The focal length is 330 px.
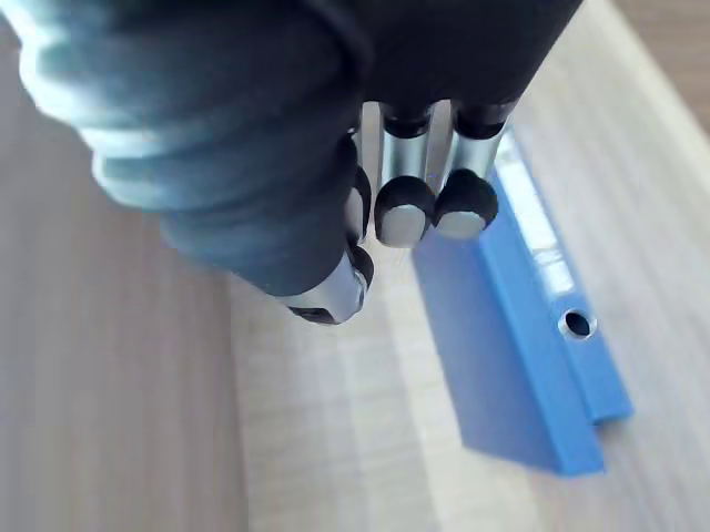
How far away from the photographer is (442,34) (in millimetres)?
61

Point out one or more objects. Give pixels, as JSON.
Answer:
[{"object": "blue folder", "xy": [531, 334]}]

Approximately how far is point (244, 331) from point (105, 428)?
0.25 meters

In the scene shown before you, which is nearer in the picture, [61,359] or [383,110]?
[383,110]

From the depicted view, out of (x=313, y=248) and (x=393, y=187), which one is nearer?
(x=313, y=248)

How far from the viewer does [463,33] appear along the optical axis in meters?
0.06

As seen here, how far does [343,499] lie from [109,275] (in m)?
0.37

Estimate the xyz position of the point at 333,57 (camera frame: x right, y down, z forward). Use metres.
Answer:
(-0.002, -0.034, 0.051)

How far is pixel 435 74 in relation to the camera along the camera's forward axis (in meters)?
0.07

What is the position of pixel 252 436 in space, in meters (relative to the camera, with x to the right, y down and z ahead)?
(-0.123, 0.205, 0.437)

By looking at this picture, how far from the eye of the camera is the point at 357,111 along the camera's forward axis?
6.1 centimetres

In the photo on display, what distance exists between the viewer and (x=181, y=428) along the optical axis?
0.31m

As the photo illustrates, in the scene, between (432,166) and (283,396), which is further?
(283,396)

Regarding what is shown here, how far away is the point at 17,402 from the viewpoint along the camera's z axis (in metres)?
0.17

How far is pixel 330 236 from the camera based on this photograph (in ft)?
0.22

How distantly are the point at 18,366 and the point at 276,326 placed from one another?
0.32 metres

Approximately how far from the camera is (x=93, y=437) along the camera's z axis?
0.696ft

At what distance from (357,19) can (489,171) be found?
0.263ft
